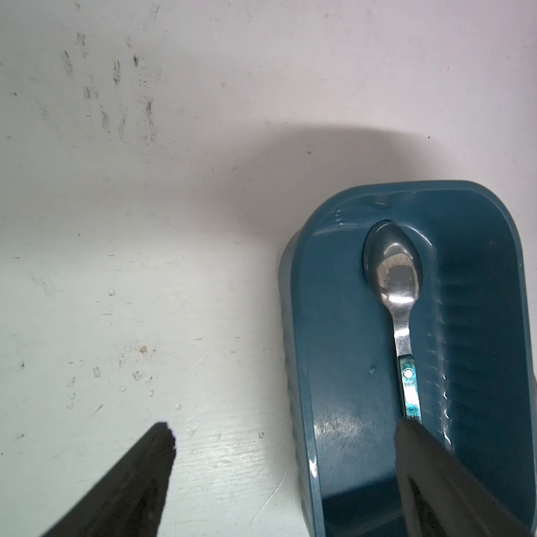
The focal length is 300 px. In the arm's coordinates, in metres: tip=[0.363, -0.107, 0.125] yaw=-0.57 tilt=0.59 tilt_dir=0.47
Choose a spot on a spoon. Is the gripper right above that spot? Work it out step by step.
Spoon: pixel (389, 256)
Going straight down, the gripper lands at: (234, 349)
Gap right in the image ≈ 0.111 m
Gap up in the image ≈ 0.060 m
Image right, in the arm's axes = (cos(yaw), sin(yaw)) = (cos(-0.57), sin(-0.57)) = (0.842, -0.540)
Image up, in the arm's axes = (-sin(yaw), cos(yaw)) = (0.540, 0.842)
Move = gap right · image right + gap up · image up = 0.111 · (0.842, -0.540) + 0.060 · (0.540, 0.842) = (0.126, -0.009) m
Goal = tip + move = (0.363, -0.107) + (0.126, -0.009) = (0.489, -0.116) m
Length of the move = √(0.126² + (-0.009)²) = 0.126 m
Lined up (within 0.02 m)? 0.126 ≥ 0.02, so no
